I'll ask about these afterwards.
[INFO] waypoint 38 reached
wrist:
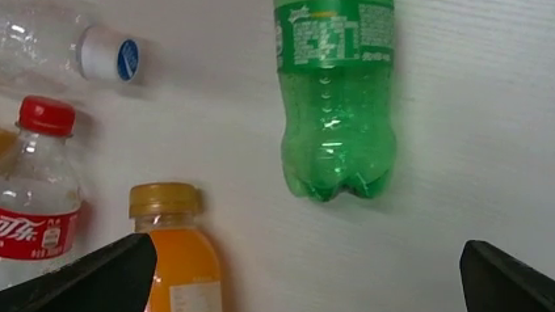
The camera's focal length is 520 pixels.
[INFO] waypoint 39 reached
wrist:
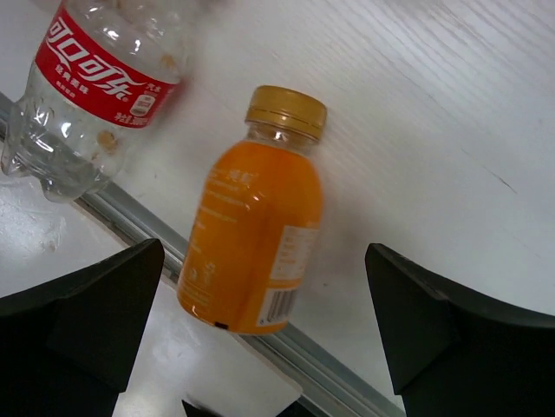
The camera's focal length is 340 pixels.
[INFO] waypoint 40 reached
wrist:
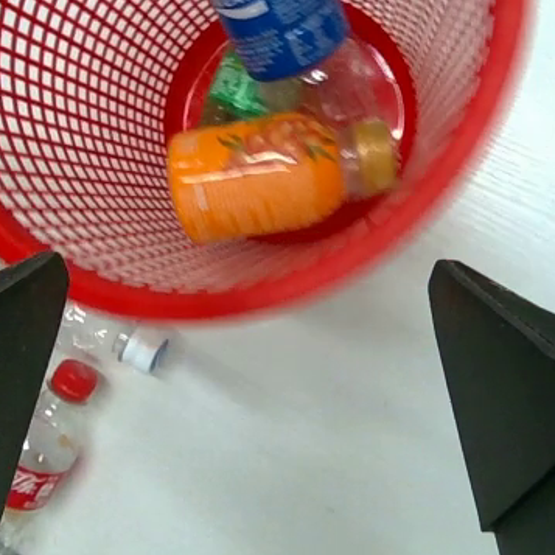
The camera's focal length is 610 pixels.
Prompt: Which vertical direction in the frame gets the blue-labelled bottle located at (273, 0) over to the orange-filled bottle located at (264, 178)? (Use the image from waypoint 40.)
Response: down

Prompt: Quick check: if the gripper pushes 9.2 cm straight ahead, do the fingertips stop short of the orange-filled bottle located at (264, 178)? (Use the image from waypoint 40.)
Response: yes

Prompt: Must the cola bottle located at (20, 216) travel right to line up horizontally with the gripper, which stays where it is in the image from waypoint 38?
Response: yes

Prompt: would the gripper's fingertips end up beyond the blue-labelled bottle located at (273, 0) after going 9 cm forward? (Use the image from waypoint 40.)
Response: no

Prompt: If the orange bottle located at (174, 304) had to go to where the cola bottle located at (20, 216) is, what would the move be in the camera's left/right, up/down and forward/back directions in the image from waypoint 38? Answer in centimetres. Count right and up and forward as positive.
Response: (-10.1, +4.7, +2.6)

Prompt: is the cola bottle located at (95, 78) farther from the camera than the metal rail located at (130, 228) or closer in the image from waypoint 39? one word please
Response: closer

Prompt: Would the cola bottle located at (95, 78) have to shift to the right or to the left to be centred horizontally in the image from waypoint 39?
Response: right

